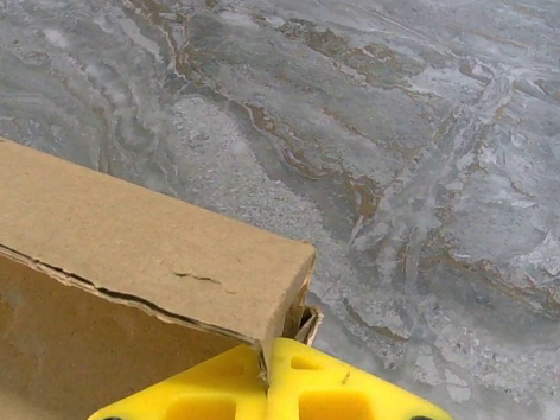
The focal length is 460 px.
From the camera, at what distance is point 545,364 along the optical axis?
0.830 ft

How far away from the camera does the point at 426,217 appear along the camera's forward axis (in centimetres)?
29.6

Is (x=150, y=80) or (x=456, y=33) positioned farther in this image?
(x=456, y=33)

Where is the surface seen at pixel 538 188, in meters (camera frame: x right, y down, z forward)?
(0.168, -0.015, 0.307)

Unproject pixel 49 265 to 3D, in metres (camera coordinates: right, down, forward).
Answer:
(-0.043, 0.010, 0.084)

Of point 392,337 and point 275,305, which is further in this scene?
point 392,337

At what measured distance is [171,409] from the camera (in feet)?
0.231

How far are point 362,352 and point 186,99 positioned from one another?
21.8cm

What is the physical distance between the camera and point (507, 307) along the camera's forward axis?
26.8 centimetres

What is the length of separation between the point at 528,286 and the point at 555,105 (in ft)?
0.493

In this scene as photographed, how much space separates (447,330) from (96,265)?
22.5 centimetres

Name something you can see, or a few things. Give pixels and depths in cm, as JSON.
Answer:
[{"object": "box wall", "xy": [95, 222], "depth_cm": 9.7}]

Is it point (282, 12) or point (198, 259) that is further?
point (282, 12)

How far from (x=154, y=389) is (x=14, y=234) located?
44 mm

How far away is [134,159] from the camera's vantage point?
0.319m

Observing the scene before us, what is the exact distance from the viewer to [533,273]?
0.912 feet

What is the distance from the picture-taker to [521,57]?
1.201ft

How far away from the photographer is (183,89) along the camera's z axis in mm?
351
